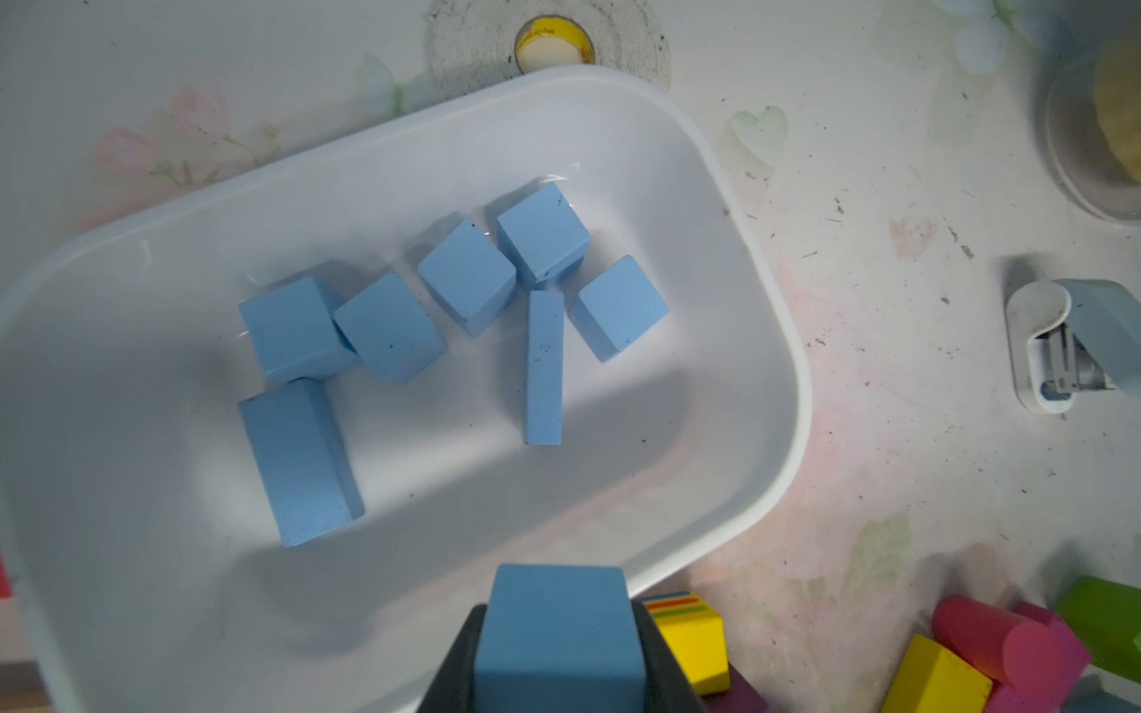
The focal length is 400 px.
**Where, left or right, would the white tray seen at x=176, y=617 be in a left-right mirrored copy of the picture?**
right

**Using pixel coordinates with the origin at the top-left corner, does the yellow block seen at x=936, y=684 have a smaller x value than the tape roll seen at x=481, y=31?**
no

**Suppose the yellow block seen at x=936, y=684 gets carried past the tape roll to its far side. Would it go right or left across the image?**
left

